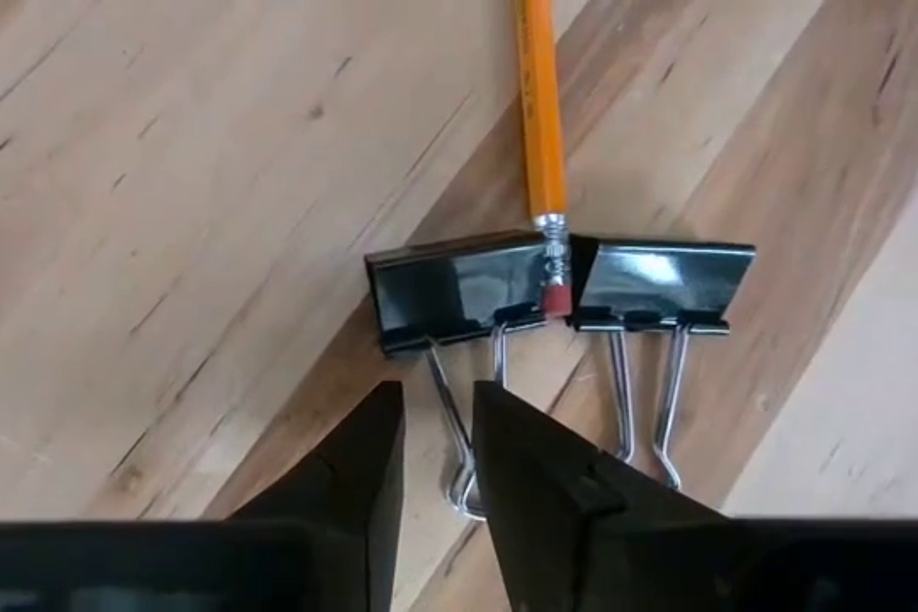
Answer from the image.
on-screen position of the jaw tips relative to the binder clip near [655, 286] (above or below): below
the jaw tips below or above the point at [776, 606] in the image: above
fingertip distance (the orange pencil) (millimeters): 51
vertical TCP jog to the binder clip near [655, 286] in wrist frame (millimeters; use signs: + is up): 22
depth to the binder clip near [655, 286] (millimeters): 106
